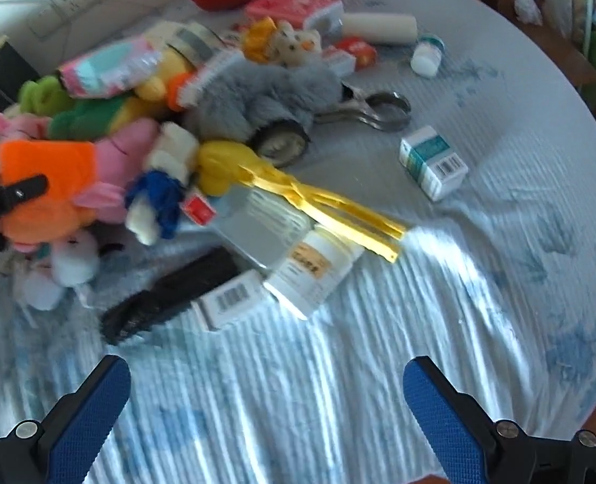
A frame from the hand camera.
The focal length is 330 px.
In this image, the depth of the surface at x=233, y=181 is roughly 27.0cm.
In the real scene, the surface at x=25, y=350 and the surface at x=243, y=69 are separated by 40.4cm, point to point.
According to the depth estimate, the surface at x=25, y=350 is 28.6cm from the camera.
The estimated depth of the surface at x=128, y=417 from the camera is 26.0cm.
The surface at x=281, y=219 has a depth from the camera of 27.0cm.
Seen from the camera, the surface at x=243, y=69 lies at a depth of 25.7cm.
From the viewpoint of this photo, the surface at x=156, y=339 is 28.1cm away.
